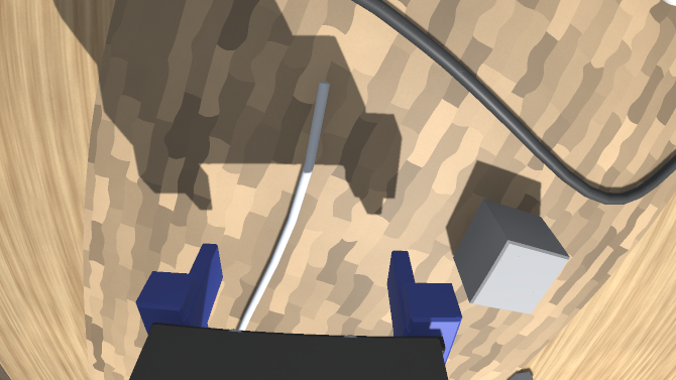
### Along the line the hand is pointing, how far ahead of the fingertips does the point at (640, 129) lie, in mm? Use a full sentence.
Depth-wise, along the approach, the point at (640, 129) lies in front of the fingers by 29 mm.

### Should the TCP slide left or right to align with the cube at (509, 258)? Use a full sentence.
In this image, the cube at (509, 258) sits on the gripper's right.

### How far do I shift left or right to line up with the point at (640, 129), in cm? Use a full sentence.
The TCP must translate sideways to align with the point at (640, 129), by 16.1 cm to the right.

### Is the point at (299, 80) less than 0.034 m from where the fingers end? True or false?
false

